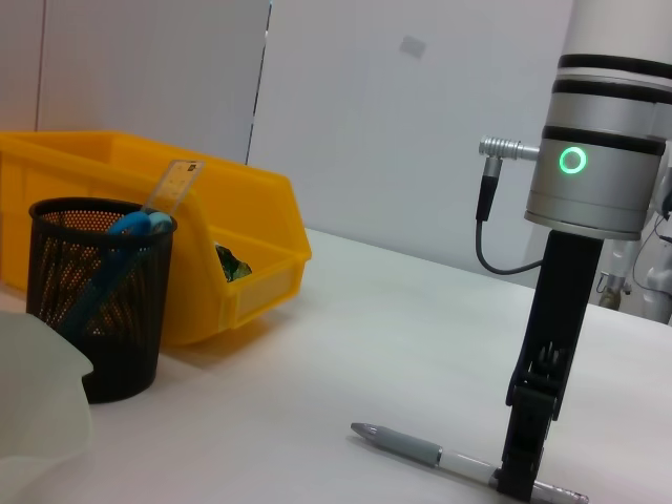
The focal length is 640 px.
How far back from the lens is the ruler near 174,186, in centimeters? Somewhere near 37.6 cm.
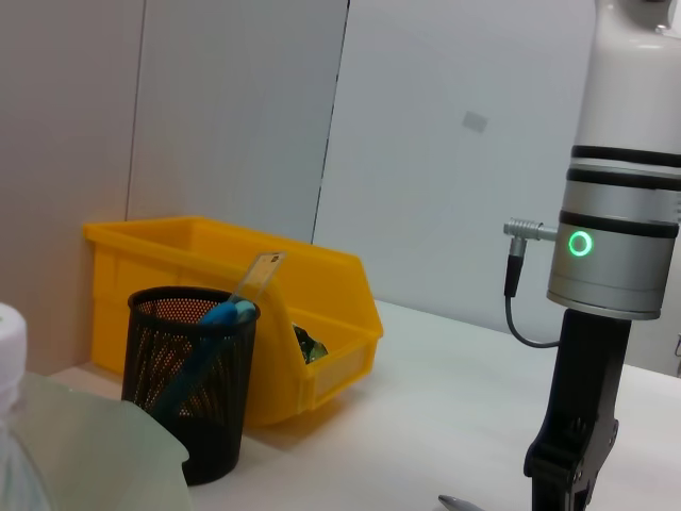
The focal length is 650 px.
How far back from the lens is pixel 671,195, in centimeters? Somewhere near 29.2 cm.
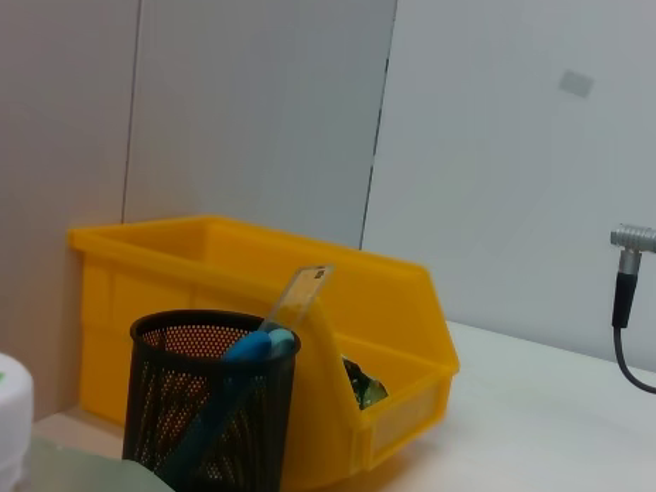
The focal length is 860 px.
How far back from the lens is pixel 631,144, in centimeters? Somewhere near 83.6 cm.
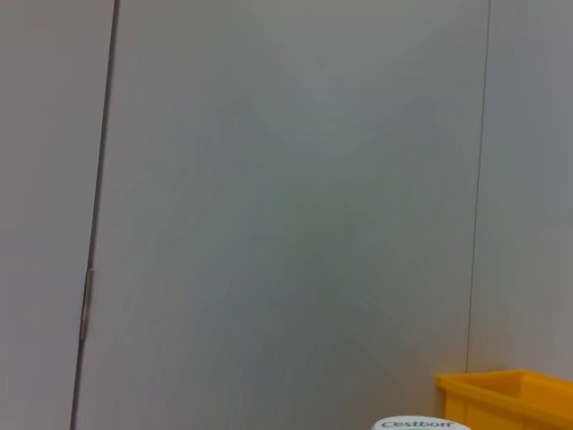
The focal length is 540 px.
How far back from the lens is pixel 571,319, in centimeters? Somewhere near 70.4 cm.
